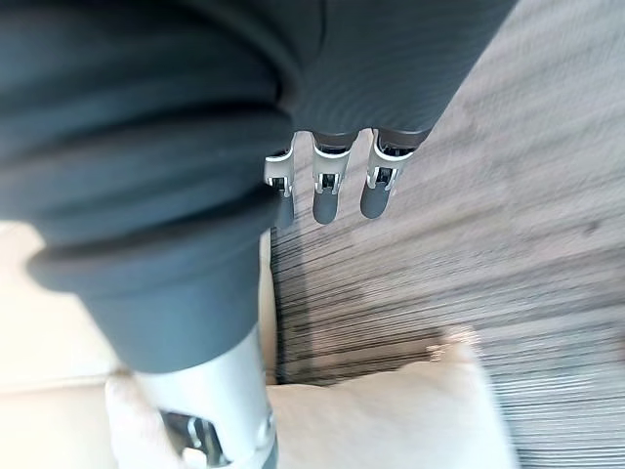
I want to know how far pixel (398,134) is from the camera. Answer in inches.
Answer: 4.3 inches.
At what distance from the camera does pixel (432,163) appear in inches?
Answer: 17.7 inches.
I'm trying to tell which is farther from the camera, pixel (286,48) or pixel (411,452).
Answer: Pixel (411,452).
How far away does pixel (571,263) sit from the point where this was shot in inches?
Answer: 12.9 inches.
